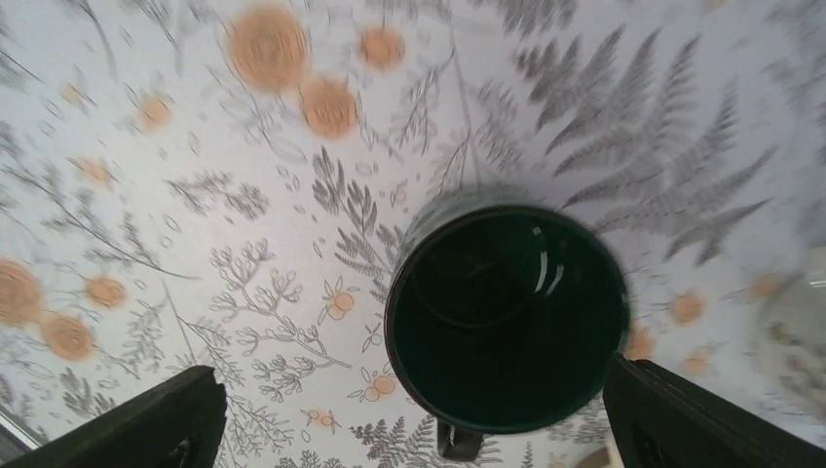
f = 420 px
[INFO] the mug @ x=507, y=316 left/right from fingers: Right 1.8 in
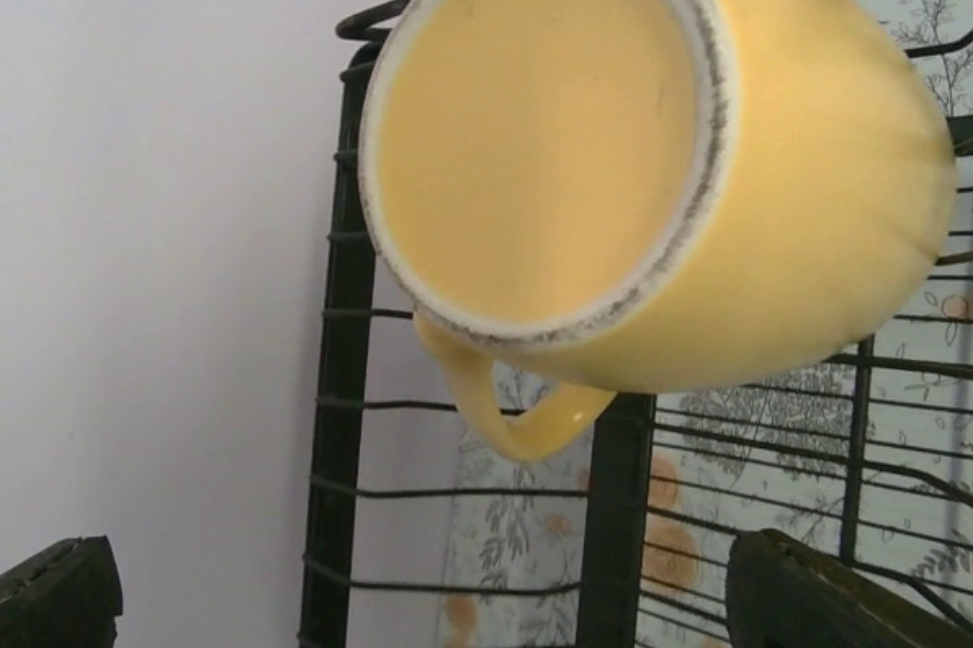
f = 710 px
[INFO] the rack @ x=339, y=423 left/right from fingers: Left 0.9 in
